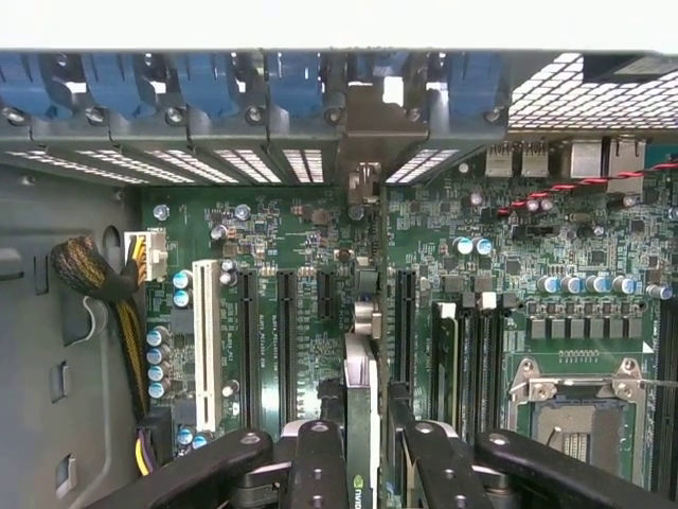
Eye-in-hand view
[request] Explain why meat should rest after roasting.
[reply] Resting lets the juices settle back through the meat so it stays moist when sliced.
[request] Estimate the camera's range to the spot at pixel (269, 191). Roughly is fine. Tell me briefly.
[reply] The distance between the lens and the spot at pixel (269, 191) is 21 cm.
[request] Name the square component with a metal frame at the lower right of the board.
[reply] A CPU socket
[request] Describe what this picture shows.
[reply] A black gripper holds a card upright over a green motherboard inside an open computer case, with slots, capacitors and cables around it.
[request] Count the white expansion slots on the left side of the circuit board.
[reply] There is one white expansion slot.
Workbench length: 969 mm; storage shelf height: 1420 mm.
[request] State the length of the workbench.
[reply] 969 mm
